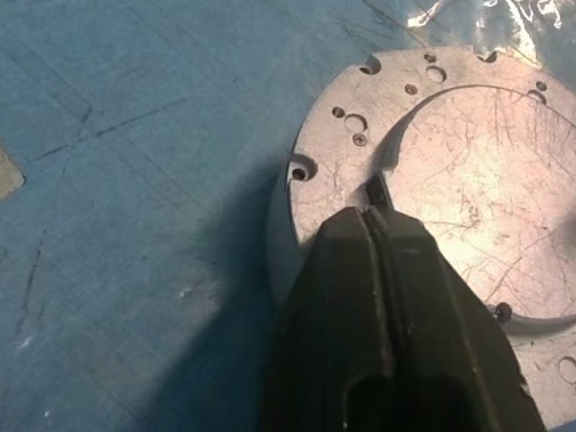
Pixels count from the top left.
What distance is there between the spot at pixel x=303, y=89 and the lid near x=495, y=209? Reply in plain English.
7.3 cm
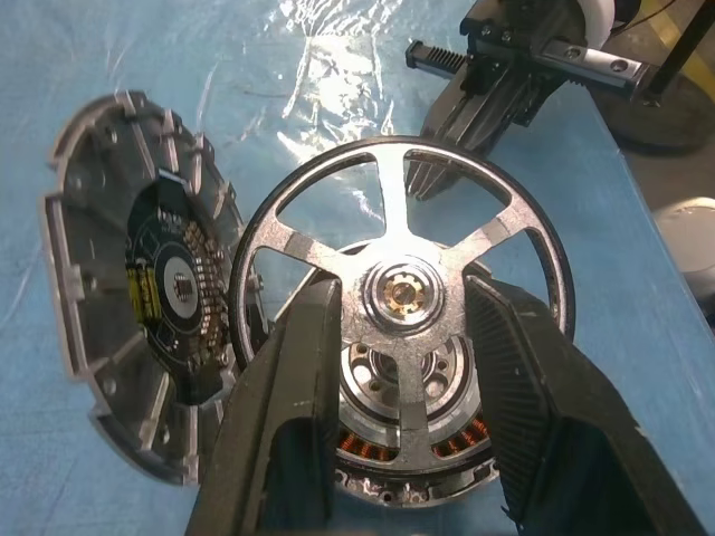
What distance is there between the spot at pixel x=158, y=116 and the spoked rotor near x=401, y=294? Reply in plain English.
7.6 cm
